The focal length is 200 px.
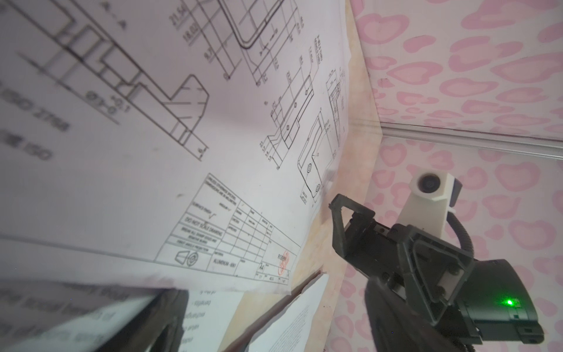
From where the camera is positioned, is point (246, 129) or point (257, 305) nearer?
point (246, 129)

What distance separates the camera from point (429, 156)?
0.56 metres

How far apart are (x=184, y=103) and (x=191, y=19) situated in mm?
27

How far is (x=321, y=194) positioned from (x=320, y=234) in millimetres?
72

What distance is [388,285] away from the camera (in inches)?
7.87

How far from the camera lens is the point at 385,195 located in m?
0.61

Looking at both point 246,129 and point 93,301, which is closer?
point 93,301

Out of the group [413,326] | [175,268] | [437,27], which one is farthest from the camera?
[437,27]

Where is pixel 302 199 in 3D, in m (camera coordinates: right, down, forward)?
(0.027, 0.022, 0.197)

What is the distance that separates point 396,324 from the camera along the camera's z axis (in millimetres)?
70

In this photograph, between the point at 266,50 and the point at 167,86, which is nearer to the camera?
the point at 167,86

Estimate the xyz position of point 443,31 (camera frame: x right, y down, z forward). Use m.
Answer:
(0.206, -0.165, 0.242)

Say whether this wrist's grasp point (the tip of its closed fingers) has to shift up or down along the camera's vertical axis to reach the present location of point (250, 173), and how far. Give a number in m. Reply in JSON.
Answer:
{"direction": "up", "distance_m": 0.052}

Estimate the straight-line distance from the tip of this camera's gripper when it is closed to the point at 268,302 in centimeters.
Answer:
11.4

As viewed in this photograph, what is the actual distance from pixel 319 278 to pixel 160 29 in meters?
0.34

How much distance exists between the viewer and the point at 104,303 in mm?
70

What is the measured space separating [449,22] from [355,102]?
0.12 meters

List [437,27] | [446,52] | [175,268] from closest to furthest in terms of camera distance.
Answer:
[175,268] < [437,27] < [446,52]

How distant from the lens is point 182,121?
0.08 m

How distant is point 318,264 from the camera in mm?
311

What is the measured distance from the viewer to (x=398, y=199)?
596mm

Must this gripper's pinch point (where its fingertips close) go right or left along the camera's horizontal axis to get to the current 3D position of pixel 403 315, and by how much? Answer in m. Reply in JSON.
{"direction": "right", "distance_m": 0.046}

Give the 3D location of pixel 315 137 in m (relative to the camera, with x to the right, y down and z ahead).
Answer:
(0.038, -0.034, 0.185)

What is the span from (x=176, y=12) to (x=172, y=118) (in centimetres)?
3.3

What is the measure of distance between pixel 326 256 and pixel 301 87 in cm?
28.1

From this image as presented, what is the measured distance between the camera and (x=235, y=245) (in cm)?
12.3

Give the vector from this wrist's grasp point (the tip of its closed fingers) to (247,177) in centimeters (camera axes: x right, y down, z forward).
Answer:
(-1.6, -5.0, 2.3)
